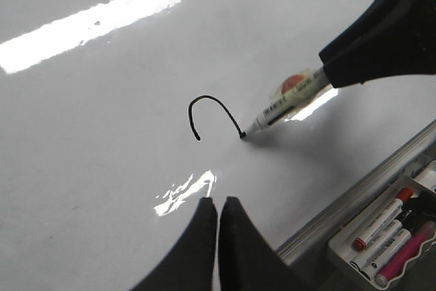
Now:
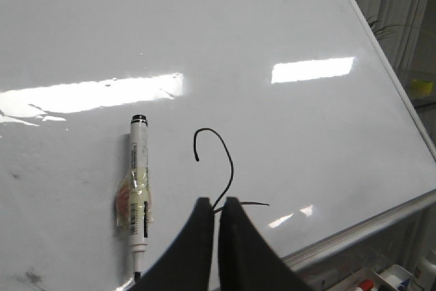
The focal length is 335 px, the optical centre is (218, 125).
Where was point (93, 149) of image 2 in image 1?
[74, 166]
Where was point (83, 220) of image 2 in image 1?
[86, 249]
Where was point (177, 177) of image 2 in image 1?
[179, 167]
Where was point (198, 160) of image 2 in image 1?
[199, 139]
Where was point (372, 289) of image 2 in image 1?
[412, 196]
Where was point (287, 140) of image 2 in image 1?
hidden
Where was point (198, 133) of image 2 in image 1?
[193, 105]
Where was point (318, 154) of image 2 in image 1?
hidden
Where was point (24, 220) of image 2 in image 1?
[21, 271]
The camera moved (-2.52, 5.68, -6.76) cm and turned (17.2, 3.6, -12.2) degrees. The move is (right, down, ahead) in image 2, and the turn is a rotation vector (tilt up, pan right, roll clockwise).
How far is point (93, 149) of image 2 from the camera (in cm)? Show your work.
In image 1: (74, 166)
Lens distortion: small
With the camera's turn undone = (74, 166) rotated by (-17.2, -3.6, 12.2) degrees = (19, 239)
Parallax in y = 239 - 149 = 90 px
Pixels from centre = 239 - 125 = 114 px
Depth = (focal length * move down - pixels from centre * move ahead) / parallax = (335 * 5.68 - 114 * (-6.76)) / 90 = (1902.8 - (-770.64)) / 90 = 2673.44 / 90 = 29.7 cm
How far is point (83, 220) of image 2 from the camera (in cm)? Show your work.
In image 1: (86, 249)
Lens distortion: small
With the camera's turn undone = (86, 249) rotated by (-17.2, -3.6, 12.2) degrees = (-4, 345)
Parallax in y = 345 - 220 = 125 px
Pixels from centre = 345 - 125 = 220 px
Depth = (focal length * move down - pixels from centre * move ahead) / parallax = (335 * 5.68 - 220 * (-6.76)) / 125 = (1902.8 - (-1487.2)) / 125 = 3390 / 125 = 27.1 cm
